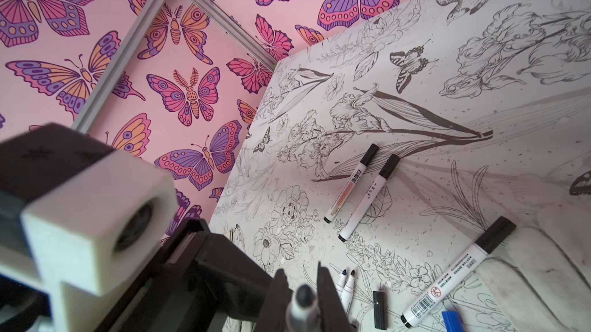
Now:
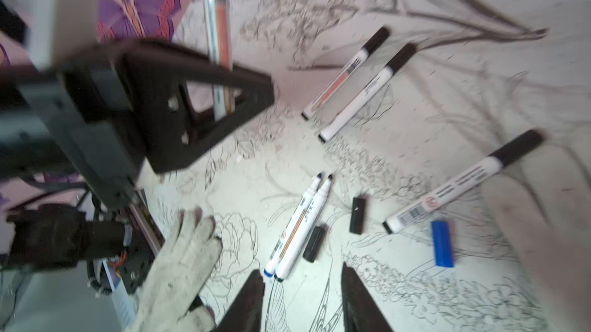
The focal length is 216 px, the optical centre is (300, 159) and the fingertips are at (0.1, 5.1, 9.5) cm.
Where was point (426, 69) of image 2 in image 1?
[411, 171]
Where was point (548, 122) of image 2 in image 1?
[517, 207]
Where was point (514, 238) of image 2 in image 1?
[521, 325]
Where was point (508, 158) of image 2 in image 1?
[490, 245]
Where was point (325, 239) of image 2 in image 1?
out of view
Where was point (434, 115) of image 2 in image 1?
[425, 209]
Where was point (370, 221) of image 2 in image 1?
[392, 314]
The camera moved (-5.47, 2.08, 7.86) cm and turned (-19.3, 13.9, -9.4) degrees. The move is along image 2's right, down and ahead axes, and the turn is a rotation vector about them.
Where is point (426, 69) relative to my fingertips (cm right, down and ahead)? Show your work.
Match in image 1: (411, 171)
Lens distortion: small
Without the rotation = (411, 171) rotated by (19.3, -13.9, 9.4) degrees = (355, 112)
Disparity in x = 355 - 426 = -71 px
Pixels from centre = 355 - 300 = 55 px
Depth = (focal length * move right - pixels from centre * move ahead) / disparity = (216 * (-5.47) - 55 * 7.86) / (-71) = (-1181.52 - 432.3) / (-71) = -1613.82 / (-71) = 22.7 cm
Right of the camera: about 13.1 cm
Down from the camera: about -8.8 cm
Offset = (right, down, depth) - fingertips = (13.1, -8.8, 22.7) - (0.1, 5.1, 9.5) = (13.0, -13.9, 13.2) cm
Between the fingers? no
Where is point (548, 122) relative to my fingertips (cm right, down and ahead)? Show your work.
Match in image 1: (517, 207)
Lens distortion: small
Without the rotation = (517, 207) rotated by (19.3, -13.9, 9.4) degrees = (423, 156)
Disparity in x = 423 - 548 = -125 px
Pixels from centre = 423 - 300 = 123 px
Depth = (focal length * move right - pixels from centre * move ahead) / disparity = (216 * (-5.47) - 123 * 7.86) / (-125) = (-1181.52 - 966.78) / (-125) = -2148.3 / (-125) = 17.2 cm
Right of the camera: about 19.7 cm
Down from the camera: about -2.7 cm
Offset = (right, down, depth) - fingertips = (19.7, -2.7, 17.2) - (0.1, 5.1, 9.5) = (19.6, -7.8, 7.7) cm
Between the fingers? no
